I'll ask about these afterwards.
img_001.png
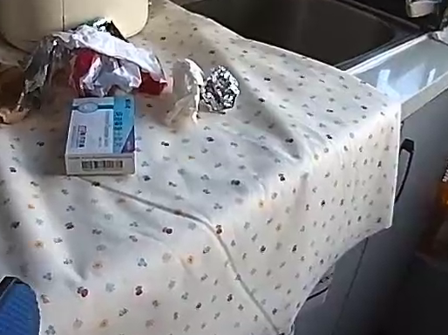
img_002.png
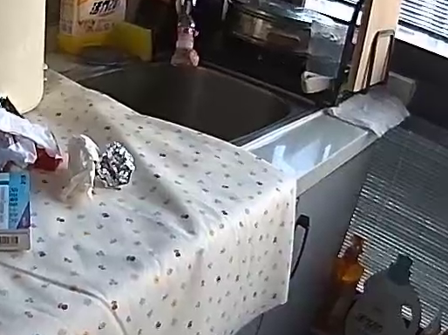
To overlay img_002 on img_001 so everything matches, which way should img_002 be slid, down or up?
up
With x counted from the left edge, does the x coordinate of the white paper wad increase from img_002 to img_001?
yes
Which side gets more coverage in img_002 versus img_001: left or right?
right
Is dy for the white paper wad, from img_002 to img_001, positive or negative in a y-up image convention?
positive
